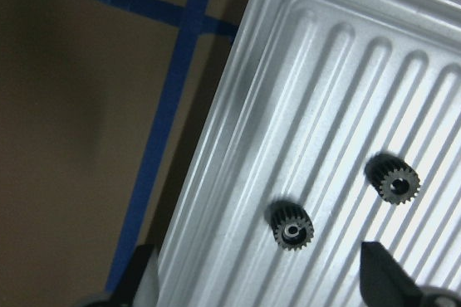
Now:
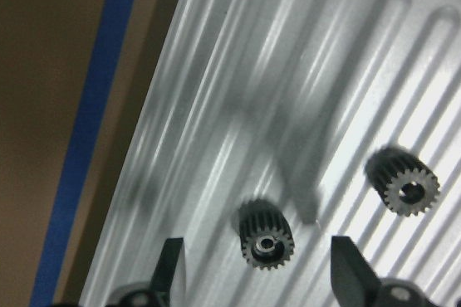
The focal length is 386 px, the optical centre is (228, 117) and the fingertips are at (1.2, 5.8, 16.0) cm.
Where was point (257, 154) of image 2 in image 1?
[283, 162]
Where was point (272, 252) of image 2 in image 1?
[297, 237]
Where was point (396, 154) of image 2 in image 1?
[387, 158]
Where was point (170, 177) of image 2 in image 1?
[218, 182]
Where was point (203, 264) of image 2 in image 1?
[242, 249]
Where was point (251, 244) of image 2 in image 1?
[281, 231]
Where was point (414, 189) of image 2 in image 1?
[401, 184]
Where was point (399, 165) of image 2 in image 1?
[389, 166]
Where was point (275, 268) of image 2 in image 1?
[299, 249]
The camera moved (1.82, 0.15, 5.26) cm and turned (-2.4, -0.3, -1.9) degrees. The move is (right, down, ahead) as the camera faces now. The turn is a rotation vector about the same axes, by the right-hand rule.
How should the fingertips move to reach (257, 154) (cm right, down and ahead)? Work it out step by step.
Same point in image 1: (283, 162)
Lens distortion: small
With the camera's turn undone = (283, 162) rotated by (2.4, 0.3, 1.9) degrees = (284, 148)
Parallax in x = 284 - 257 = 27 px
Pixels from centre = 284 - 228 = 56 px
Depth = (focal length · move right - pixels from centre · move ahead) / parallax = (386 · 1.82 - 56 · 5.26) / 27 = (702.52 - 294.56) / 27 = 407.96 / 27 = 15.1 cm
Right of the camera = (x - centre x) · depth / focal length = (257 - 228) · 15.1 / 386 = 1.1 cm
Down from the camera = (y - centre y) · depth / focal length = (154 - 117) · 15.1 / 386 = 1.4 cm
From the fingertips = (right, down, depth) - fingertips = (1.1, 1.4, 15.1) - (1.2, 5.8, 16.0) = (-0.1, -4.4, -0.9) cm
Is that point where the fingertips would close? no
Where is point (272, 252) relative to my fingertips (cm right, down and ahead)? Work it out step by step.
Same point in image 1: (297, 237)
Lens distortion: small
With the camera's turn undone = (297, 237) rotated by (2.4, 0.3, 1.9) degrees = (295, 222)
Parallax in y = 222 - 252 = -30 px
Pixels from centre = 222 - 117 = 105 px
Depth = (focal length · move down - pixels from centre · move ahead) / parallax = (386 · 0.15 - 105 · 5.26) / (-30) = (57.9 - 552.3) / (-30) = -494.4 / (-30) = 16.5 cm
Right of the camera = (x - centre x) · depth / focal length = (272 - 228) · 16.5 / 386 = 1.9 cm
Down from the camera = (y - centre y) · depth / focal length = (252 - 117) · 16.5 / 386 = 5.8 cm
From the fingertips = (right, down, depth) - fingertips = (1.9, 5.8, 16.5) - (1.2, 5.8, 16.0) = (0.7, 0.0, 0.5) cm
Is that point where the fingertips would close? yes
